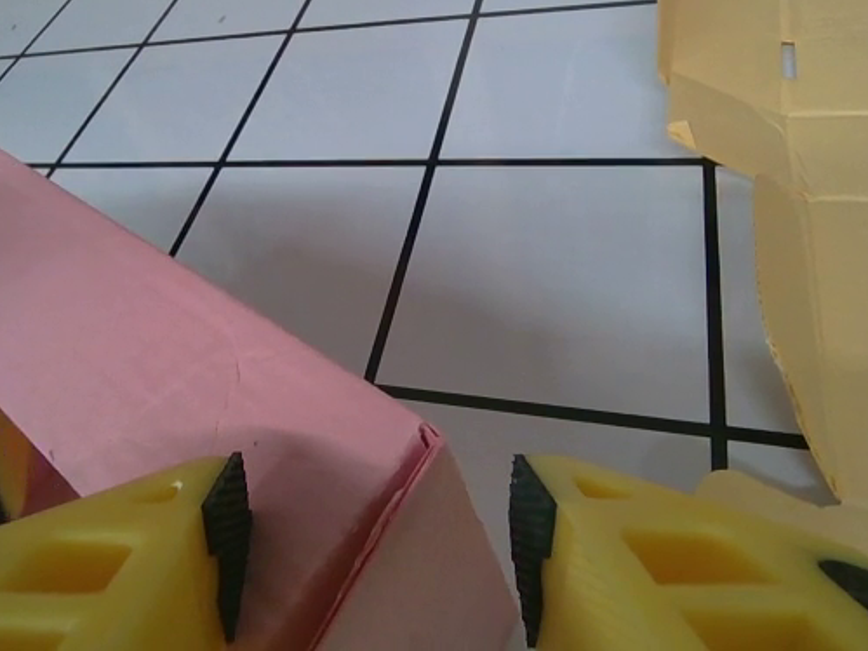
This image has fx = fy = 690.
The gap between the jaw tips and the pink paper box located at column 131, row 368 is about 2.0in.
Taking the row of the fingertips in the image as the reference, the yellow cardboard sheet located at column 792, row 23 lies above it.
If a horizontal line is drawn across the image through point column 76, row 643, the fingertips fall above it.
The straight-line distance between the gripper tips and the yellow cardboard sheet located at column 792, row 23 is 10.3in.
